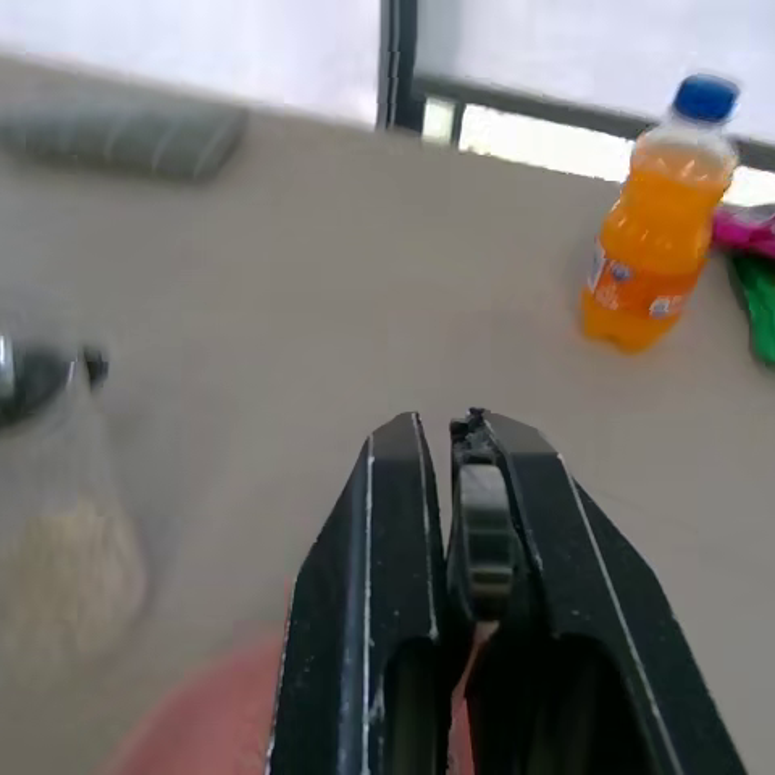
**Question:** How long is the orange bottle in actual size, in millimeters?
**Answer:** roughly 158mm

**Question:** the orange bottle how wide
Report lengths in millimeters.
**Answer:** roughly 55mm

